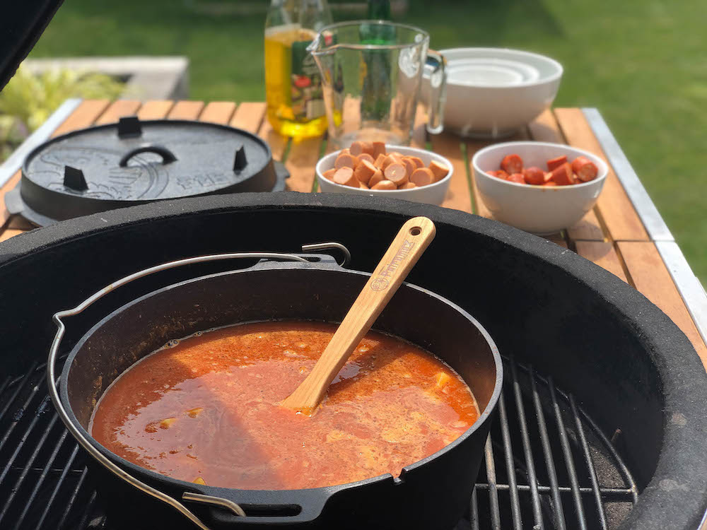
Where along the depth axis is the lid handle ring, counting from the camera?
approx. 1.24m
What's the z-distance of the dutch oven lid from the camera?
approx. 1.26m
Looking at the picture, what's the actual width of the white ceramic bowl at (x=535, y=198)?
approx. 0.14m
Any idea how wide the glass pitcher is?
approx. 0.18m
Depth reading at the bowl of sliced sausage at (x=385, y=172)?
approx. 1.25m
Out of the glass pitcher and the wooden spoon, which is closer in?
the wooden spoon
